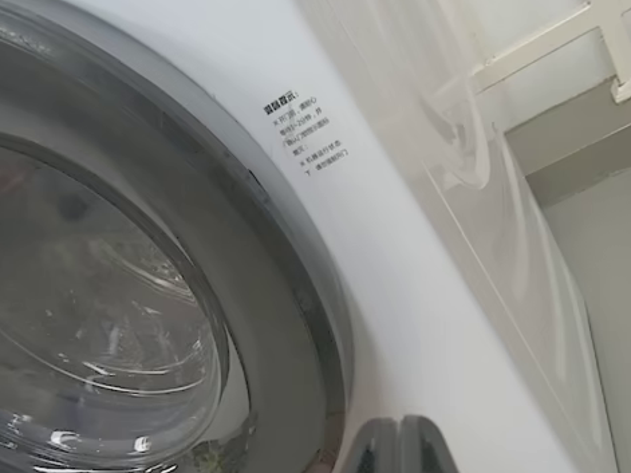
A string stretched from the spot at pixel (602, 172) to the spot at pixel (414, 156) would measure 31.1 inches.
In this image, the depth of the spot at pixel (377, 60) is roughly 16.0 inches.
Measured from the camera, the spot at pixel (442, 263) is 15.2 inches away.
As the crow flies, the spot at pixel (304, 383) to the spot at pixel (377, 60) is 7.8 inches.
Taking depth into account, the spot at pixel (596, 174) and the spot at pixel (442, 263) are 31.3 inches apart.
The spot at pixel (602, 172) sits 41.9 inches from the camera.
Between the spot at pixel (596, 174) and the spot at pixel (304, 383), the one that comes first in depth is the spot at pixel (304, 383).
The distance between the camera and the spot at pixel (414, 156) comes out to 15.5 inches.
